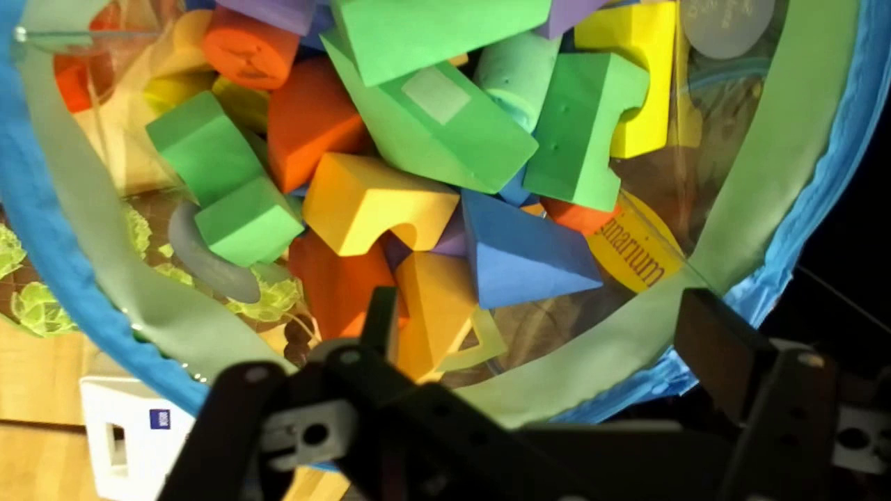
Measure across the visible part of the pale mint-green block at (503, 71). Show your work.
Physical span ≈ 3.8 cm
Endpoints: (478, 64), (548, 86)
Span in the image = sqrt((548 - 478)^2 + (86 - 64)^2) = 73 px
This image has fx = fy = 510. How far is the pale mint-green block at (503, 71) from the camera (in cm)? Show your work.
Depth = focal length * physical span / span in the image = 510 * 3.8 / 73 = 26.5 cm
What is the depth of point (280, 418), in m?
0.10
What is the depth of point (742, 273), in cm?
27.7
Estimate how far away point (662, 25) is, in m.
0.27
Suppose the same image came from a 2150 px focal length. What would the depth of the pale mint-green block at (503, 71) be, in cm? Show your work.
Depth = focal length * physical span / span in the image = 2150 * 3.8 / 73 = 111.9 cm
